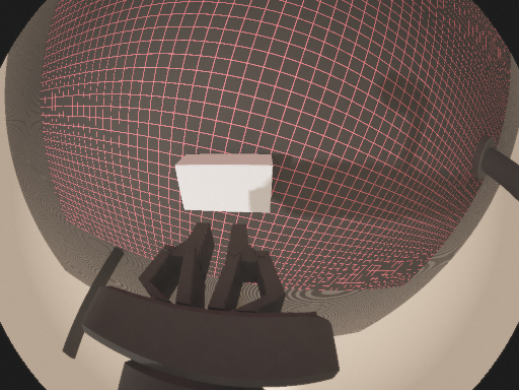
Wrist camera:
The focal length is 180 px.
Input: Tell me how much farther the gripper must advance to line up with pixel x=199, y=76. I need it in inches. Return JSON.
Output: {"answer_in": 3}
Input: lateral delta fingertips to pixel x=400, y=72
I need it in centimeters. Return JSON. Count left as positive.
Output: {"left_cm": -18}
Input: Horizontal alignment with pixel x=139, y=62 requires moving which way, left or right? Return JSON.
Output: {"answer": "left"}
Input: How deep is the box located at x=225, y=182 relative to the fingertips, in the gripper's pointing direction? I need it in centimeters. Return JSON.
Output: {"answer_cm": 5}
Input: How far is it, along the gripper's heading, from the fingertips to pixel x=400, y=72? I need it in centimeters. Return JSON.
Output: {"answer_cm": 8}
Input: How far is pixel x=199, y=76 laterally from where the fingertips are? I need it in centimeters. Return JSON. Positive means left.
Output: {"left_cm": 3}
